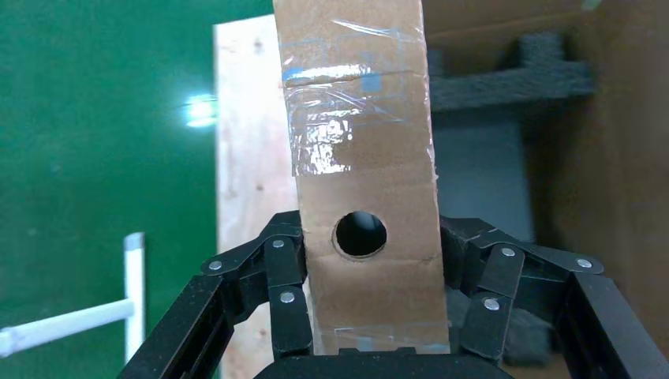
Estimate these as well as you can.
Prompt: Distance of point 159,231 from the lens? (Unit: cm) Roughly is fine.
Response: 54 cm

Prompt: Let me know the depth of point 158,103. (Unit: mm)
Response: 537 mm

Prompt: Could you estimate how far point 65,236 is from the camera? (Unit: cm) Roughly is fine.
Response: 57 cm

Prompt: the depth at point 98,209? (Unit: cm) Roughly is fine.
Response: 56 cm

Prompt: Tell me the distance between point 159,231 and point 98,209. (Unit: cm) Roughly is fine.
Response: 12 cm

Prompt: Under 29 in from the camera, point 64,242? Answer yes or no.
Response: yes

